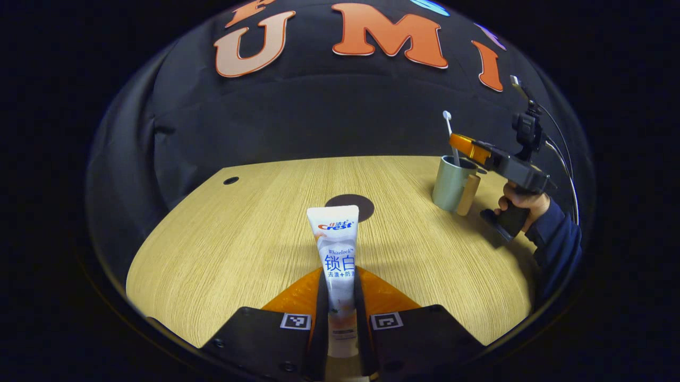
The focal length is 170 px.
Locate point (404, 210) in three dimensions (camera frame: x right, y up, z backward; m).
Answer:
(0.120, -0.032, -0.300)

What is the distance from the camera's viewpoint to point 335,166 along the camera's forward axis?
510 mm

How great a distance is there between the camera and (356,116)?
1.609ft

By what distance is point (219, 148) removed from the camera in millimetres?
545

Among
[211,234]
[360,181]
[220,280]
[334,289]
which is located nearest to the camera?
[334,289]

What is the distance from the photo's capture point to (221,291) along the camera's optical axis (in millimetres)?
150

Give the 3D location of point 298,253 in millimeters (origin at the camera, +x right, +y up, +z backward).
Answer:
(-58, -93, -222)

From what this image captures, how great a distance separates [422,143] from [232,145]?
0.71 m

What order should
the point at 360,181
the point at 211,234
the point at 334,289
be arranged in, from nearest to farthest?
1. the point at 334,289
2. the point at 211,234
3. the point at 360,181

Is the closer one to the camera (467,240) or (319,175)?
(467,240)

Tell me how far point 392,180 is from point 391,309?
0.36 m

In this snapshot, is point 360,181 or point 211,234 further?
point 360,181

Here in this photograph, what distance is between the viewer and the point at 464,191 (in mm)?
242

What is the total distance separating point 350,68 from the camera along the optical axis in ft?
1.28

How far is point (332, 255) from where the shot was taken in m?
0.13

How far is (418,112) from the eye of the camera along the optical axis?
465 millimetres

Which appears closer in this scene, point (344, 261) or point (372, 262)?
point (344, 261)

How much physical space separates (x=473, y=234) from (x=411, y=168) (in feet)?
0.99

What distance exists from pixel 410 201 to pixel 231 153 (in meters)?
0.66

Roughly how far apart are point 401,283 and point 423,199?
216 mm

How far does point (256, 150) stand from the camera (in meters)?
0.56

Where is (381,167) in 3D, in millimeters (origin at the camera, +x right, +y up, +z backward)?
(122, 92, -485)

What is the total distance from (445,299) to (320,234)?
175 mm
